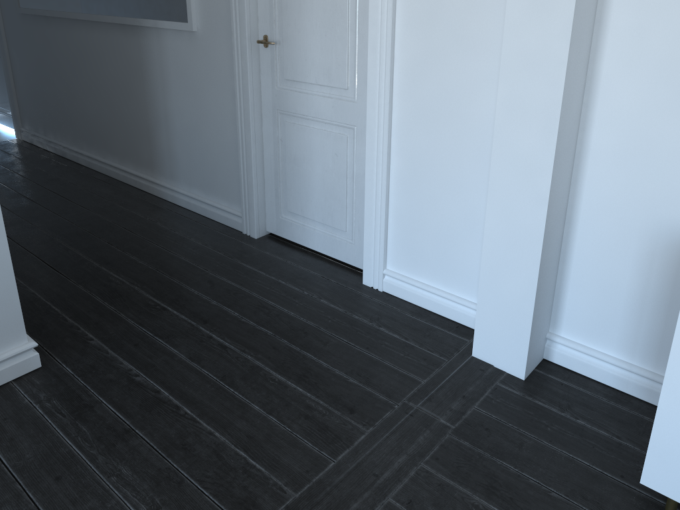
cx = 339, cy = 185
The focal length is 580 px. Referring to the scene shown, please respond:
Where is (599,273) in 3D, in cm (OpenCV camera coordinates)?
(95, 32, 214)

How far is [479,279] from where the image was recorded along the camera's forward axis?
8.18 ft

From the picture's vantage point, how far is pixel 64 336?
2483 mm

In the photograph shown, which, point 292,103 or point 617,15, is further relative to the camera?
point 292,103

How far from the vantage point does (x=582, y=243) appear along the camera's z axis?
7.06ft

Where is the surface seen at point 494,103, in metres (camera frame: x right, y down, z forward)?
(0.59, -0.31, 2.24)

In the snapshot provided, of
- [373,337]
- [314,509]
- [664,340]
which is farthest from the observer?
[373,337]

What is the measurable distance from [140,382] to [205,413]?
1.07 feet

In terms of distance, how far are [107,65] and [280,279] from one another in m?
2.18

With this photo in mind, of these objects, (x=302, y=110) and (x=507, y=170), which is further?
(x=302, y=110)

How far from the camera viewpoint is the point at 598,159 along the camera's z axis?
204 cm

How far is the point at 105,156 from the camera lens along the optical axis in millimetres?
4461

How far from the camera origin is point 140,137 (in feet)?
13.3

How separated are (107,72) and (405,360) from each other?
3003mm

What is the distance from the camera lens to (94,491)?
5.71 ft

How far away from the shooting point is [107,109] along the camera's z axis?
4.25m

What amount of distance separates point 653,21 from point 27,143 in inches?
203

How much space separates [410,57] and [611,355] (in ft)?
4.59

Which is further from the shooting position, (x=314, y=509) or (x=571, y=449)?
(x=571, y=449)

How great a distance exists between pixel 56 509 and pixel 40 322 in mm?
1089

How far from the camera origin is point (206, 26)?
3271mm

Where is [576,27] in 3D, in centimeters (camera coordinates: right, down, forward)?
(74, -49, 182)

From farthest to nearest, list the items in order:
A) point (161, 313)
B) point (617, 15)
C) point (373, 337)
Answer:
point (161, 313), point (373, 337), point (617, 15)
